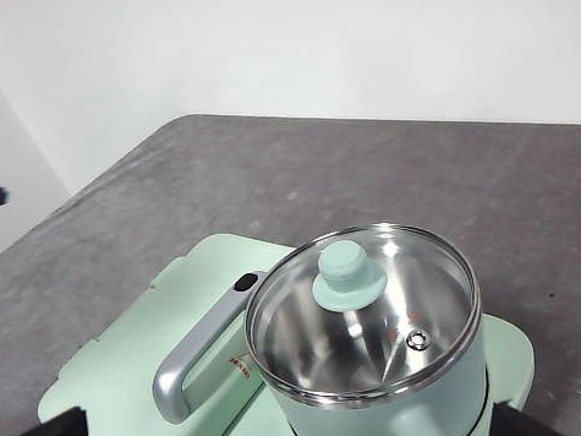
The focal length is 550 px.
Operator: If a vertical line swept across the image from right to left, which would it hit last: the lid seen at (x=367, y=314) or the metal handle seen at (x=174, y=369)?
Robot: The metal handle
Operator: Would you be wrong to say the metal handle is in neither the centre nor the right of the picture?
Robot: No
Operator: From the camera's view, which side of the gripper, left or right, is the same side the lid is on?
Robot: Right
